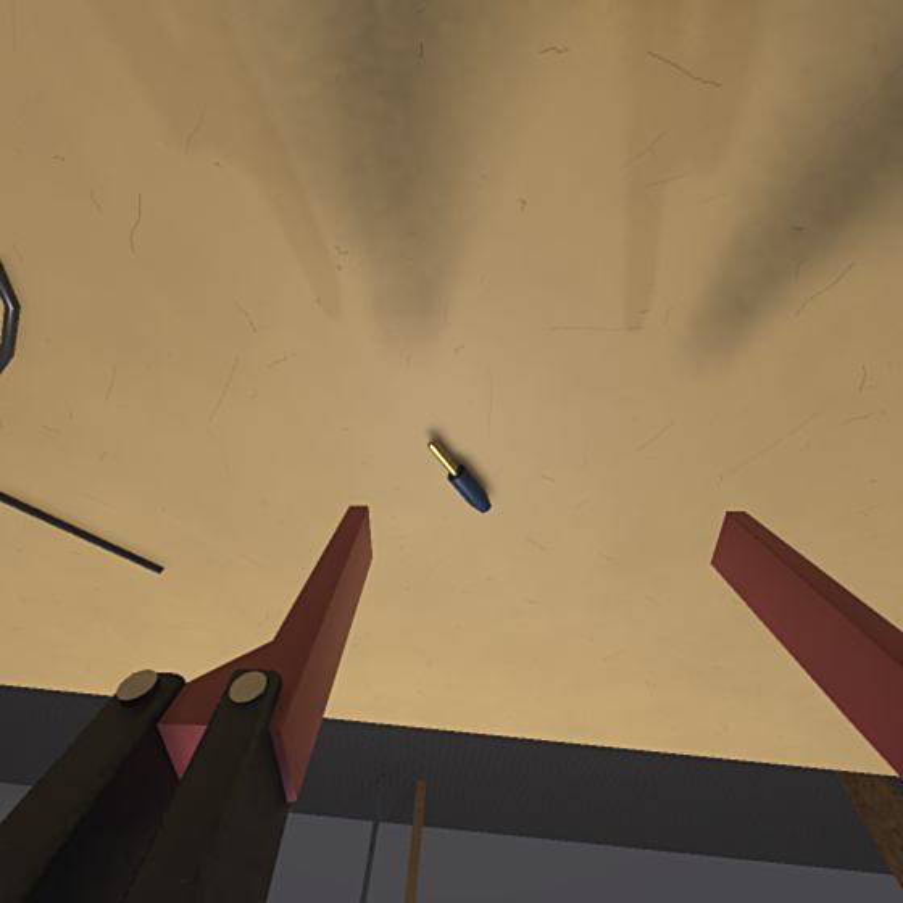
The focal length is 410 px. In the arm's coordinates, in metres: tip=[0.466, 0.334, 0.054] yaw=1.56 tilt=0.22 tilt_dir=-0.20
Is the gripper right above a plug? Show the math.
Plug: at (461, 479)
Spot straight below the gripper: (523, 416)
Offset right in the image ~ -0.024 m
Offset up in the image ~ -0.025 m
Image right, in the arm's axes = (cos(yaw), sin(yaw)) = (cos(1.56), sin(1.56)) = (0.011, 1.000)
Image up, in the arm's axes = (-sin(yaw), cos(yaw)) = (-1.000, 0.011)
Move = offset right * image right + offset up * image up = -0.024 * (0.011, 1.000) + (-0.025) * (-1.000, 0.011) = (0.025, -0.024) m
Goal = tip + move = (0.466, 0.334) + (0.025, -0.024) = (0.491, 0.310) m
Distance to move = sqrt(0.025**2 + (-0.024)**2) = 0.035 m
Lined up (within 0.02 m)? 0.035 >= 0.02, so no
